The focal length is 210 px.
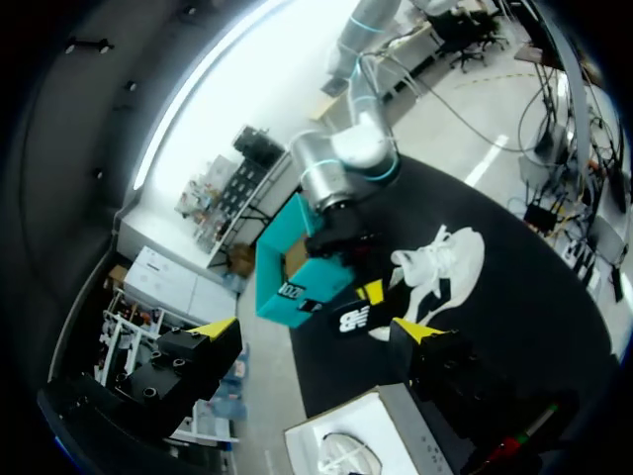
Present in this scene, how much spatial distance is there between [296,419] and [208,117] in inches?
146.94

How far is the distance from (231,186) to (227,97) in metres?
1.353

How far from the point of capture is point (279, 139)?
2764 millimetres

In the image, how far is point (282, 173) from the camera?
10.365 feet

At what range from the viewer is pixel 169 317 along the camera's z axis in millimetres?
2299

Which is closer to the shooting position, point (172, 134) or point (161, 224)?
point (172, 134)

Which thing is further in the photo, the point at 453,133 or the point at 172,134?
the point at 172,134

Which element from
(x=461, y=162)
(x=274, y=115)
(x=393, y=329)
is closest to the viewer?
(x=393, y=329)

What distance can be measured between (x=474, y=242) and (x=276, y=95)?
306.0 cm

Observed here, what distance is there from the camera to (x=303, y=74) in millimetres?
2260

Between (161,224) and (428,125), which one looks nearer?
(428,125)

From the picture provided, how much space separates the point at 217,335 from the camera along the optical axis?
3.04 inches

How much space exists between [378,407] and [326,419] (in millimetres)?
113

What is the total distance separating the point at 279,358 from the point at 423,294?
1912 mm

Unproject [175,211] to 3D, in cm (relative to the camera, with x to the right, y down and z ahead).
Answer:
(-248.6, -55.6, 304.8)

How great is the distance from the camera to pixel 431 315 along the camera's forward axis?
1.156 feet

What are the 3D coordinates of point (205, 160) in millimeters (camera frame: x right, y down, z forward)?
(-1712, -1260, 2707)

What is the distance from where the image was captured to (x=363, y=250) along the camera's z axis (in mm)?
349

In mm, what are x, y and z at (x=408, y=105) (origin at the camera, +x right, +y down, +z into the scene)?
(1266, -1886, 2210)

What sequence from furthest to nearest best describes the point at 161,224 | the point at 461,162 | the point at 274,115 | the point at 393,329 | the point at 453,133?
the point at 161,224 > the point at 274,115 > the point at 453,133 > the point at 461,162 > the point at 393,329

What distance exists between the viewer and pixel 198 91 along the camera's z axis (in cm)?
206.3

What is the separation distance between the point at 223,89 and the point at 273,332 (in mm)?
3269

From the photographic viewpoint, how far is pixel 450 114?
61.30 inches
